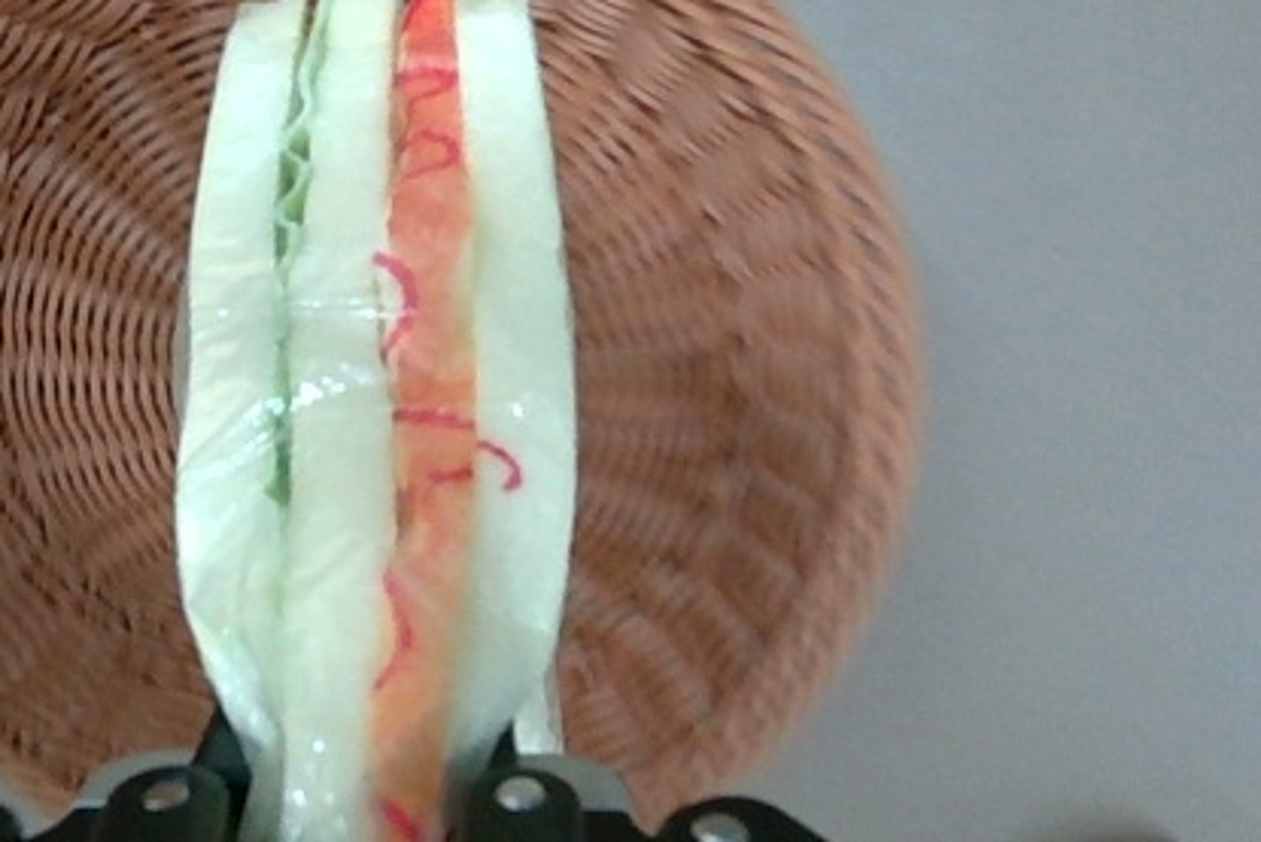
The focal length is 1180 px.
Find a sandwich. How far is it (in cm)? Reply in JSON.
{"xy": [378, 490], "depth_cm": 13.1}
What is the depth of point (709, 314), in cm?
32.7
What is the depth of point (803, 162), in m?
0.27
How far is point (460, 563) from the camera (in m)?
0.13
